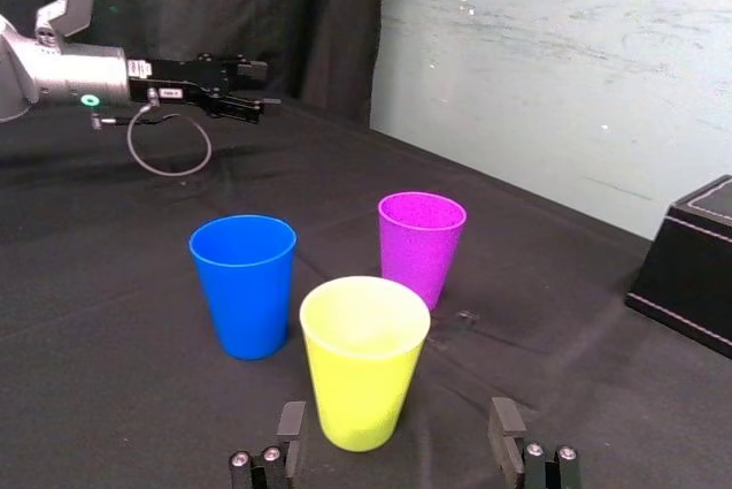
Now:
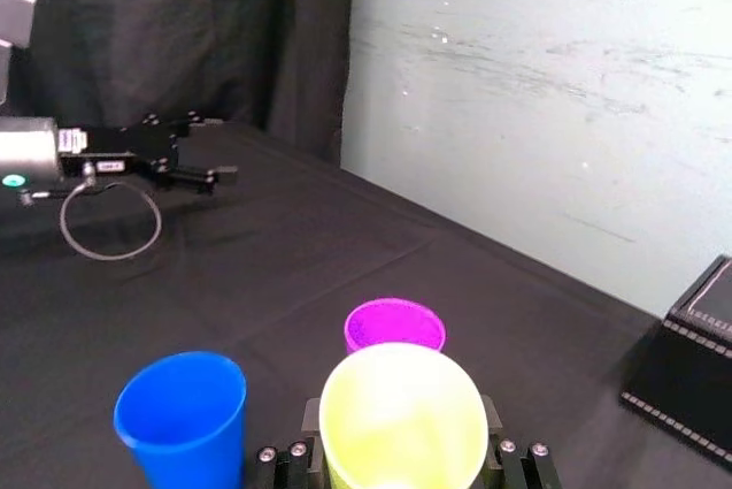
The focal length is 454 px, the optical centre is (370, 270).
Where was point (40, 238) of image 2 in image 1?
[102, 168]
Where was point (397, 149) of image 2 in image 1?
[422, 120]
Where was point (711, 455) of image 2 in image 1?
[707, 340]
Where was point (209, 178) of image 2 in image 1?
[256, 107]
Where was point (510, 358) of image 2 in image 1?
[525, 268]
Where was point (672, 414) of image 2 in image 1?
[672, 309]
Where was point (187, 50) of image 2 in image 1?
[230, 19]
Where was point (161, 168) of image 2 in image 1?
[214, 95]
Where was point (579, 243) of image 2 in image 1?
[597, 204]
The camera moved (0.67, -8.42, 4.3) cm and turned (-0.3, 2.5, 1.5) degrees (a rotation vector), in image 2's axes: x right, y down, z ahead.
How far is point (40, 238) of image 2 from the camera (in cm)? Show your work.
Same point in image 1: (102, 168)
Lens distortion: small
Without the rotation = (102, 168) rotated by (0.3, -2.5, -1.5) degrees = (72, 170)
Parallax in y = 170 - 238 = -68 px
Pixels from centre = 170 - 270 = -100 px
Depth = (focal length · move down - pixels from centre · move ahead) / parallax = (454 · (-8.42) - (-100) · 4.3) / (-68) = (-3822.68 - (-430)) / (-68) = -3392.68 / (-68) = 49.9 cm
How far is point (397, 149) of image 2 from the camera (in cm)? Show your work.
Same point in image 1: (422, 120)
Lens distortion: small
Without the rotation = (422, 120) rotated by (0.3, -2.5, -1.5) degrees = (398, 117)
Parallax in y = 117 - 149 = -32 px
Pixels from centre = 117 - 270 = -153 px
Depth = (focal length · move down - pixels from centre · move ahead) / parallax = (454 · (-8.42) - (-153) · 4.3) / (-32) = (-3822.68 - (-657.9)) / (-32) = -3164.78 / (-32) = 98.9 cm
